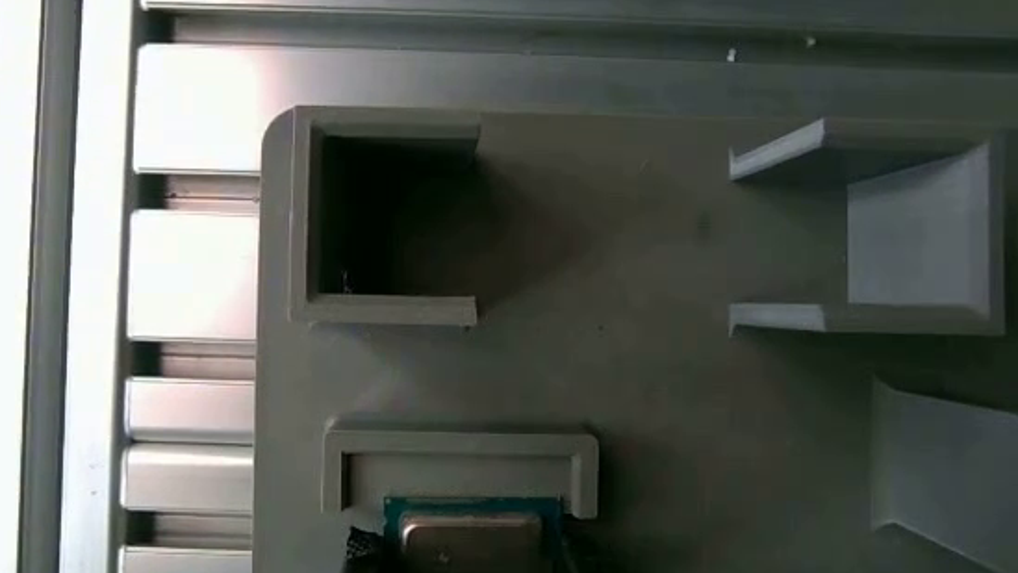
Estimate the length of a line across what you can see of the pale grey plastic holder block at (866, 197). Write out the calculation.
True span ≈ 3.7 cm
Opposite edges: (865, 331), (868, 123)
Span in pixels = √((868 - 865)² + (331 - 123)²) = 208 px
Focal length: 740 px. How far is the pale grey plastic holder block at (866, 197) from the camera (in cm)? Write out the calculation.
Depth = focal length × true span / span in pixels = 740 × 3.7 / 208 = 13.2 cm
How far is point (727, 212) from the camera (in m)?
0.168
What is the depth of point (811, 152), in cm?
13.6
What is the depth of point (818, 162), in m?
0.144
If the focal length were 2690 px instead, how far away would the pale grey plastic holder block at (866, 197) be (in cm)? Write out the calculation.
Depth = focal length × true span / span in pixels = 2690 × 3.7 / 208 = 47.9 cm
